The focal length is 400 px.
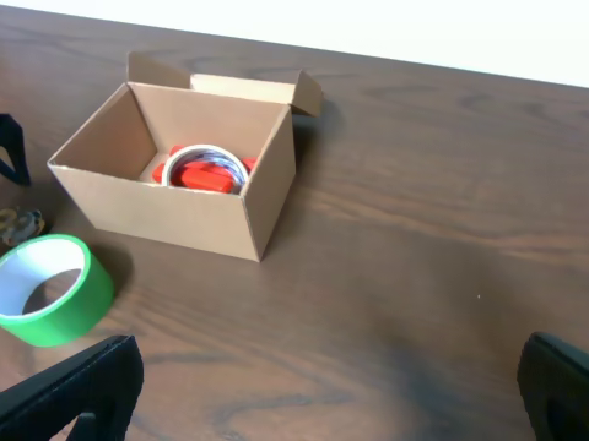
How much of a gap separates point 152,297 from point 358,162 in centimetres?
27.8

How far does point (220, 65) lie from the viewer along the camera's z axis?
658 millimetres

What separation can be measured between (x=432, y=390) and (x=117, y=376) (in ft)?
0.953

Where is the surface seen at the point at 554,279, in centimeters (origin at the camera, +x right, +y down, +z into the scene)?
(25.5, 5.9, 36.8)

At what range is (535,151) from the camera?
482mm

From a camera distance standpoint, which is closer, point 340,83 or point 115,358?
point 115,358

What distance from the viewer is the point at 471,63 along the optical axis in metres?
0.604

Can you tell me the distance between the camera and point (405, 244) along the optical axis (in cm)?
40.9

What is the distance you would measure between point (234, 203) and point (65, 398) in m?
0.261

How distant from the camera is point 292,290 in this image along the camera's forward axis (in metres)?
0.386

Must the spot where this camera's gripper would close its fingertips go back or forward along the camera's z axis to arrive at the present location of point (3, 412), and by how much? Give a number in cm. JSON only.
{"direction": "back", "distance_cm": 2.9}

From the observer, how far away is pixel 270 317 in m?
0.370

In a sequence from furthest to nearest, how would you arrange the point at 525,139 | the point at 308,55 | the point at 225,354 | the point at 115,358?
1. the point at 308,55
2. the point at 525,139
3. the point at 225,354
4. the point at 115,358

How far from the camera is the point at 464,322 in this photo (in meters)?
0.350

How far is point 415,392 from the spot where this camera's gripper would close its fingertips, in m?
0.263

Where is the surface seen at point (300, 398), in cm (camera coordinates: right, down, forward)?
(0.5, 14.5, 32.3)

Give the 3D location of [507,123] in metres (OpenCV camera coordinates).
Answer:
(0.293, -0.134, 0.521)

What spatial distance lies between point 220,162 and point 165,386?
0.747ft

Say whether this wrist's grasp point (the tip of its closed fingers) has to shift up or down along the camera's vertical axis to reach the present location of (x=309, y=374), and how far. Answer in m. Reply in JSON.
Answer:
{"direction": "down", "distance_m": 0.095}

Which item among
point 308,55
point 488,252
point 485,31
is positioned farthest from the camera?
point 308,55

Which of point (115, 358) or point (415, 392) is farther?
point (415, 392)

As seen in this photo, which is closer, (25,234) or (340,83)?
(25,234)

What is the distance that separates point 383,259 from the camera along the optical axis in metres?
0.400

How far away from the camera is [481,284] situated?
1.221 feet

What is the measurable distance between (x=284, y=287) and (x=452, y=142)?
0.969ft

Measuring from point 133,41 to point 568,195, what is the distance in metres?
0.731

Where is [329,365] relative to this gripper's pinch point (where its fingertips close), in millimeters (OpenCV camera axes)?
(23, 89, 243)
